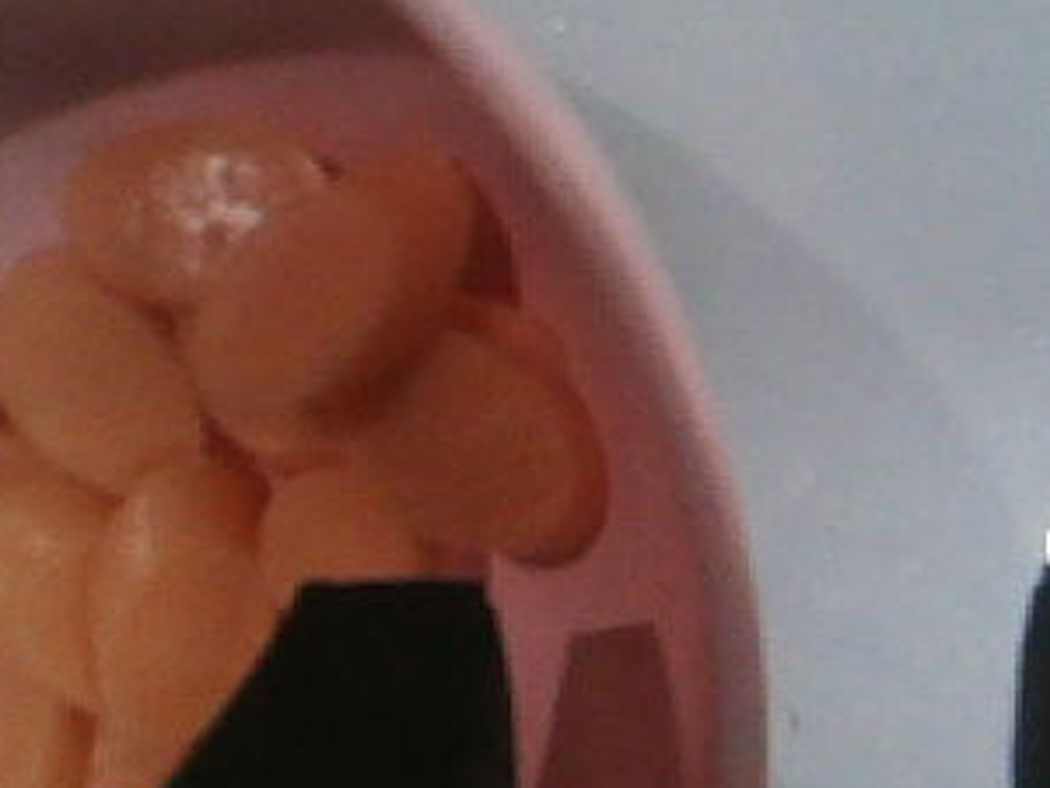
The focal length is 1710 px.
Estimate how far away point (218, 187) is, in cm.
14.8
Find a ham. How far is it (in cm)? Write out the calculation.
Position in the image: (138, 450)
Opposite edges: (2, 294), (163, 455)
Span in the image = √((163 - 2)² + (455 - 294)²) = 228 px
Real span ≈ 2.1 cm
Distance from the camera = focal length · real span / span in the image = 1710 · 2.1 / 228 = 15.8 cm
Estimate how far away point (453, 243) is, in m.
0.147
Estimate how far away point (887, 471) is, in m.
0.168
